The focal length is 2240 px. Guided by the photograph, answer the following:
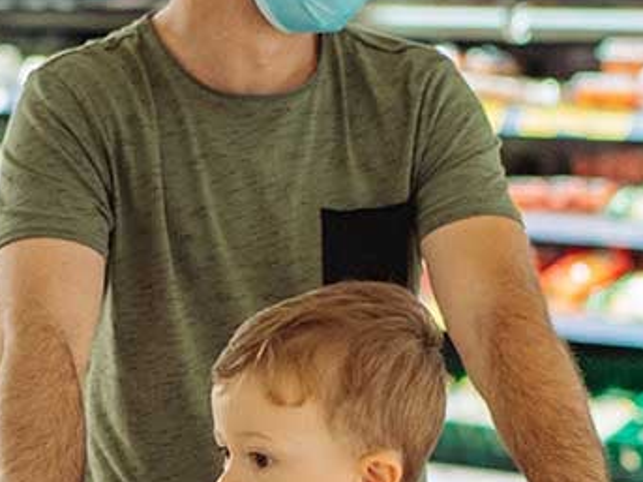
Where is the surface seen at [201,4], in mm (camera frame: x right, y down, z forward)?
(-114, -224, 2129)

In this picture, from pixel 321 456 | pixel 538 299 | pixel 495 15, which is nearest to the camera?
pixel 321 456

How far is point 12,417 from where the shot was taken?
1.86m

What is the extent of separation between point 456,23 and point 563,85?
0.39 meters

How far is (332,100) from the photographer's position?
2174 millimetres

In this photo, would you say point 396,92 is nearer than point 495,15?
Yes

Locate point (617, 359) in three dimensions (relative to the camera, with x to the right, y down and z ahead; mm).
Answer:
(770, 307, 5814)

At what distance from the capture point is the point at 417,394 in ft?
5.96

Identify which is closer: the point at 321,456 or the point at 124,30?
the point at 321,456

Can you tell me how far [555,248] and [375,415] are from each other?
4226mm

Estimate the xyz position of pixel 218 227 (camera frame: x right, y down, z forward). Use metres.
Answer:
(-0.10, -0.01, 2.10)

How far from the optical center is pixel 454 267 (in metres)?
2.13

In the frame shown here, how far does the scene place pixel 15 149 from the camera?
2028 millimetres

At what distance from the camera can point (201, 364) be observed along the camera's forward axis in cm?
212

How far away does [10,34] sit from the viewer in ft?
22.0

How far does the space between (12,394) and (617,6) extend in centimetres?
345

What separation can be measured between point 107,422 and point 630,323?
333cm

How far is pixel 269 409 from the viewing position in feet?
5.81

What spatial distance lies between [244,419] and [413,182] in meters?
0.47

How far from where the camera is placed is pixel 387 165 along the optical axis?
216 centimetres

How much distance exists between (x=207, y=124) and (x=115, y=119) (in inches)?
3.5

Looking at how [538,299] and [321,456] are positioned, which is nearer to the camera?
[321,456]

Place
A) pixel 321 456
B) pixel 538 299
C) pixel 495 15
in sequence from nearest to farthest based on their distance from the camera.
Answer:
1. pixel 321 456
2. pixel 538 299
3. pixel 495 15
